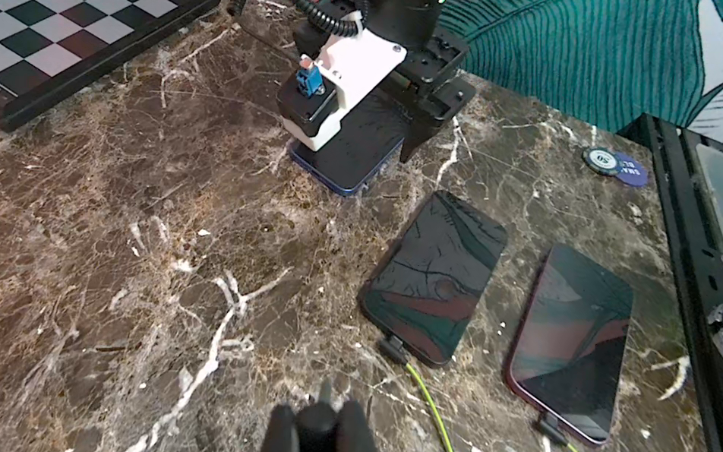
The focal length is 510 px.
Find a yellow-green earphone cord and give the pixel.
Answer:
(443, 435)

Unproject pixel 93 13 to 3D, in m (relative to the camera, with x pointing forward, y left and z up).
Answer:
(0.450, 0.260, 0.192)

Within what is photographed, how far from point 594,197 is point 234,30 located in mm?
419

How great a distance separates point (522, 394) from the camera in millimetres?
382

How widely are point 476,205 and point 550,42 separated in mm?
281

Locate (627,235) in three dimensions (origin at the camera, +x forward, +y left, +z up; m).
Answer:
(0.520, -0.252, -0.004)

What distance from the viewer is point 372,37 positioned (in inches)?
13.63

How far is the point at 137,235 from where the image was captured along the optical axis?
1.200 feet

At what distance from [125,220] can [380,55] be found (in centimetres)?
21.8

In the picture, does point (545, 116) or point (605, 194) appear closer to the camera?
point (605, 194)

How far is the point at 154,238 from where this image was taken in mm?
368

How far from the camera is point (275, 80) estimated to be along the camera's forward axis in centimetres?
51.4

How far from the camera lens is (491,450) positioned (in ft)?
1.167

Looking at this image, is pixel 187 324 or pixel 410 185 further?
pixel 410 185

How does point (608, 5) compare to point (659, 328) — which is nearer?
point (659, 328)

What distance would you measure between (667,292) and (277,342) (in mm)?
353

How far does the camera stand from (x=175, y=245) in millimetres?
369

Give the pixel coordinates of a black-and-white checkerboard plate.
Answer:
[50,22]

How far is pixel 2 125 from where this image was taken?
37.9cm
